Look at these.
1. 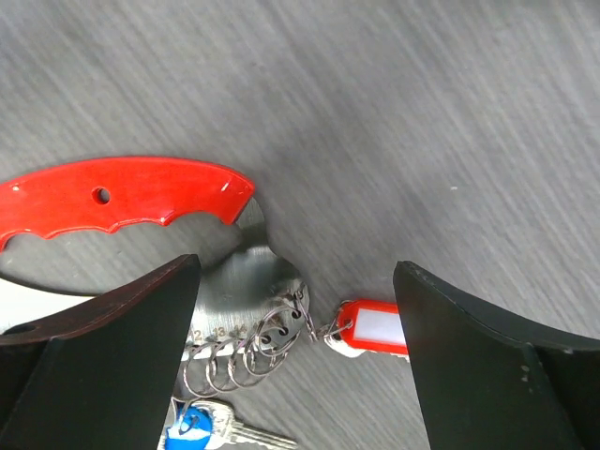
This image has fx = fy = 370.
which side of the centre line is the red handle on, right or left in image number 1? Left.
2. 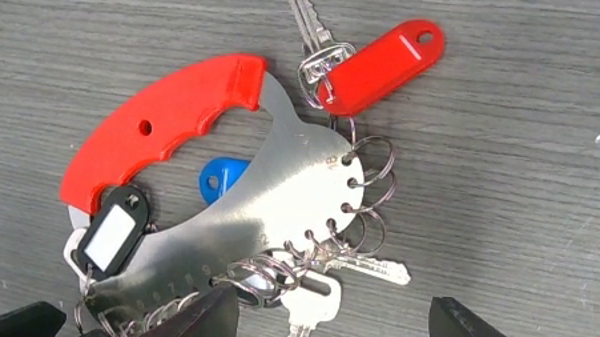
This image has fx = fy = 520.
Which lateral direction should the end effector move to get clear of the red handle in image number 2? Right.
